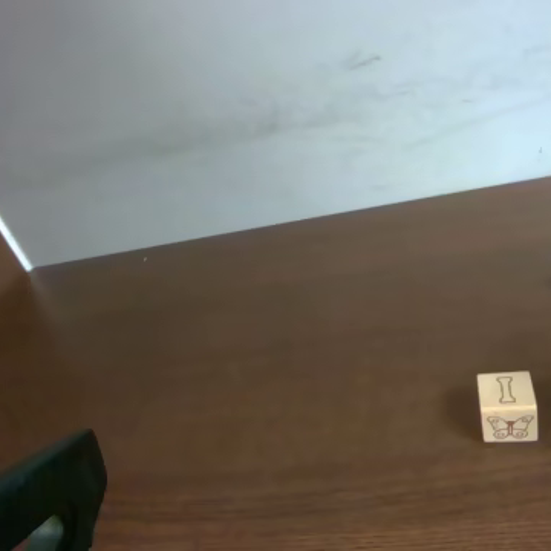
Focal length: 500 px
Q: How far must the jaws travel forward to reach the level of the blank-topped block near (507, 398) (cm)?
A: Something like 14.8 cm.
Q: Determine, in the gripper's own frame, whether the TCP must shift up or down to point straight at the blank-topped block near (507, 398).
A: It's down in the gripper's frame.
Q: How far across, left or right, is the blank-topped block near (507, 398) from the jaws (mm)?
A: 88 mm to the right.
